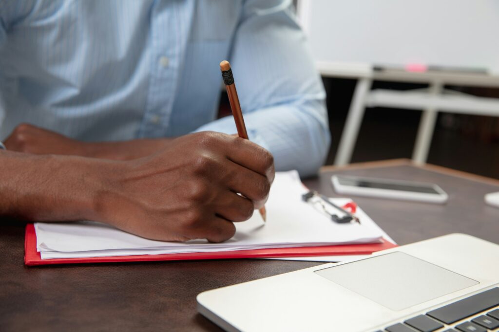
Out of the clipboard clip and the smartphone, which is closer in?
The clipboard clip is nearer the lens.

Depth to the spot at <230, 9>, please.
Maybe 0.970 m.

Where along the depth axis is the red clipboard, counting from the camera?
The red clipboard sits about 0.565 m away.

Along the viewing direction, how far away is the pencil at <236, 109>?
It's 0.604 m away.

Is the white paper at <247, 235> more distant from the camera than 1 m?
no

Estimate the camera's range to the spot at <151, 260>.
That's 0.557 m.

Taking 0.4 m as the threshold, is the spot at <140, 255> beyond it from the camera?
yes

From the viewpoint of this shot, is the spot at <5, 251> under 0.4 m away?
no

